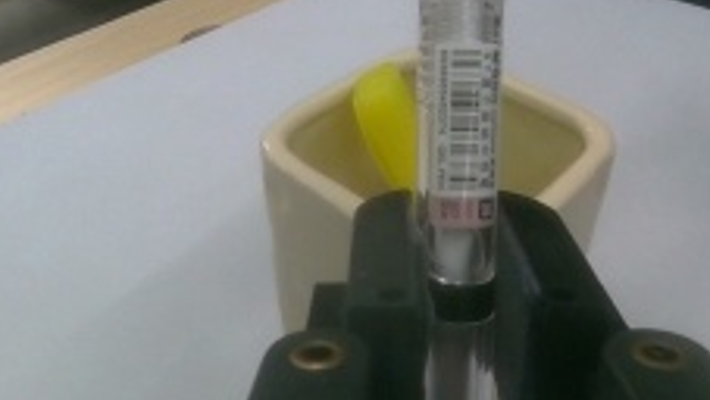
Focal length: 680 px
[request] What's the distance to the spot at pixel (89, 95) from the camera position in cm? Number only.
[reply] 40.6
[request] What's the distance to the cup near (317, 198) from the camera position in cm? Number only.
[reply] 17.2
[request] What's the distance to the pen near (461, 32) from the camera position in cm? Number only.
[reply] 8.1
